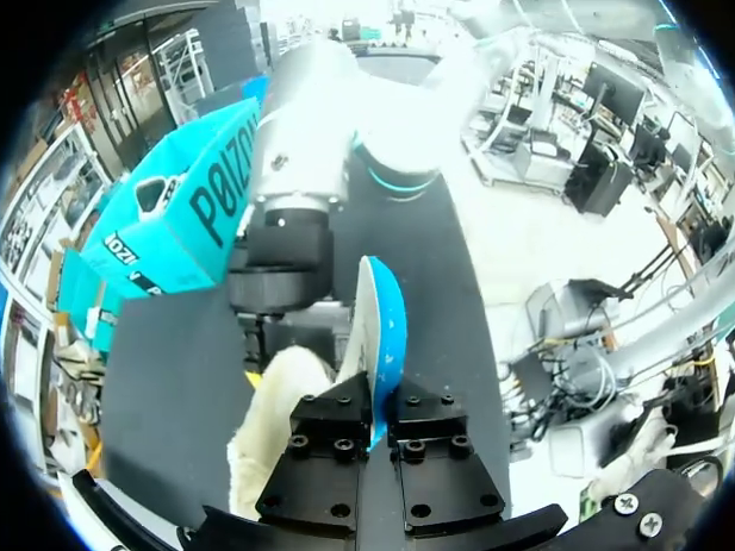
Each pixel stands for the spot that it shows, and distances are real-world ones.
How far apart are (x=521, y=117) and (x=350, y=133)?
229.9 cm

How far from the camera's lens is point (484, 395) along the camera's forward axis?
0.795 ft

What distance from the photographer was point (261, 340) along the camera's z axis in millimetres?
237

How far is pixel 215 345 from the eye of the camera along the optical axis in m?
0.285

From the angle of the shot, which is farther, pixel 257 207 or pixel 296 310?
pixel 257 207

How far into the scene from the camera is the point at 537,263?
1.208 m

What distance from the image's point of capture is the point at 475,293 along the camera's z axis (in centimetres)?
31.4

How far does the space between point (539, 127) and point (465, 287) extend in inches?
77.01

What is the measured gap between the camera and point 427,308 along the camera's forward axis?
30.5cm

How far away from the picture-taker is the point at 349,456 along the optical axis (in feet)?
0.204

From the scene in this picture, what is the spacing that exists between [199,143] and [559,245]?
1.857 m

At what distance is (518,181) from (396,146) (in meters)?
1.746

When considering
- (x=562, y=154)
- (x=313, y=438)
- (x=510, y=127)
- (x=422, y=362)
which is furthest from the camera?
(x=510, y=127)

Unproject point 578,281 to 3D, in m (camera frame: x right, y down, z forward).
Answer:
(0.777, 0.012, 0.691)

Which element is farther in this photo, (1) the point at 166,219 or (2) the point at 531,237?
(2) the point at 531,237

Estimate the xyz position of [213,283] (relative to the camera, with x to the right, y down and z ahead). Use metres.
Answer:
(-0.236, 0.010, 0.335)

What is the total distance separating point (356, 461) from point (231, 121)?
506mm

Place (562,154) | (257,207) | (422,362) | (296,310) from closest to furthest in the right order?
(296,310) → (257,207) → (422,362) → (562,154)

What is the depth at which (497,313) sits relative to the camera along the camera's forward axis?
983 millimetres

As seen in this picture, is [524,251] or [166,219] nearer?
[166,219]

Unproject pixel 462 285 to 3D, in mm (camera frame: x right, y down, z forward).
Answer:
(128, 12, 322)

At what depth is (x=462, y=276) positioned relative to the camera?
0.329 m

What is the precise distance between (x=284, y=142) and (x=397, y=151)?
0.114 m
